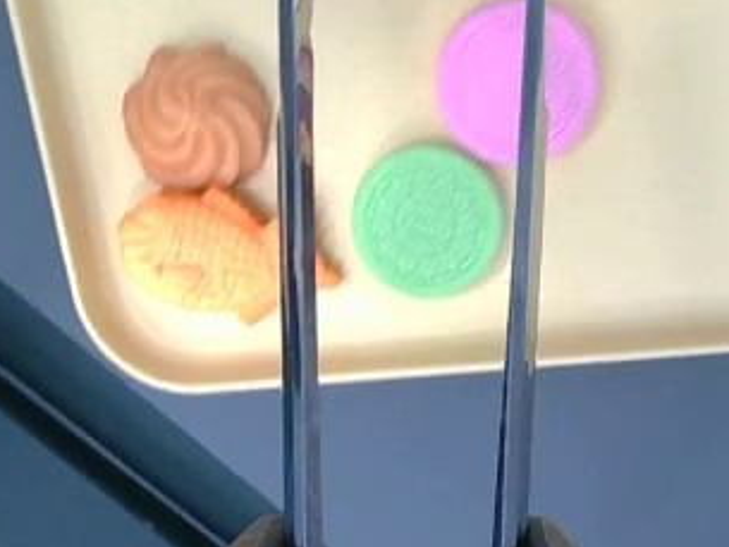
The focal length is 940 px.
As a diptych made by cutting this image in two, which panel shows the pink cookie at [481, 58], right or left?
right
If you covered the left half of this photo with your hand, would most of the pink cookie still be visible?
yes
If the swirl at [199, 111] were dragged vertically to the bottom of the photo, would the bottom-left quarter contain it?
yes
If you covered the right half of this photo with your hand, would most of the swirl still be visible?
yes
